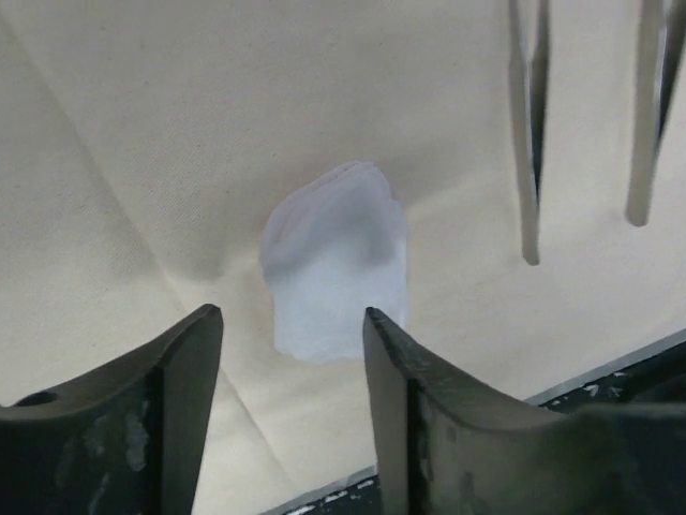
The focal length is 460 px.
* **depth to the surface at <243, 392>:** 19.7 cm
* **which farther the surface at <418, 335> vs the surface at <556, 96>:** the surface at <418, 335>
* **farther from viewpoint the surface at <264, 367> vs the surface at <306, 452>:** the surface at <306, 452>
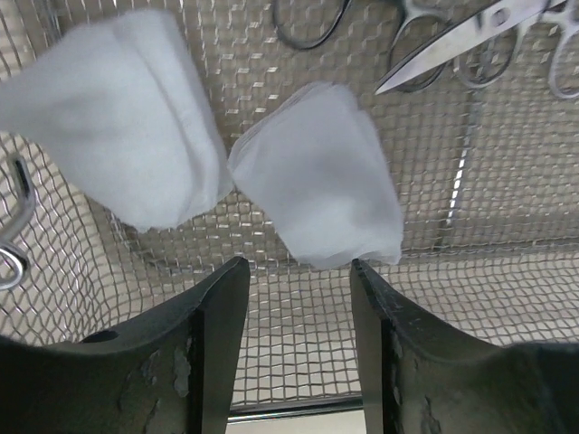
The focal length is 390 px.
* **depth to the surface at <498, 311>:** 21.9 cm
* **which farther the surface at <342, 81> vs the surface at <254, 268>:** the surface at <254, 268>
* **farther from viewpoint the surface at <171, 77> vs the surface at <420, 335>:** the surface at <171, 77>
